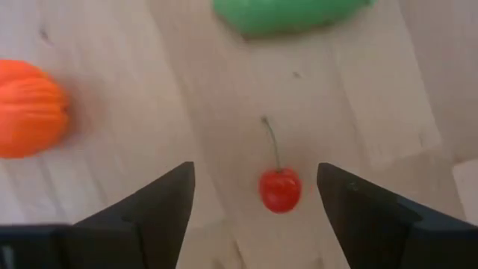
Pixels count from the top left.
> If the robot picked up the small red cherry and carried it over to the orange fruit at [30, 108], would it move up or down in the image?
up
> Getting the small red cherry to the orange fruit at [30, 108] means moving it which way on screen, right or left?
left
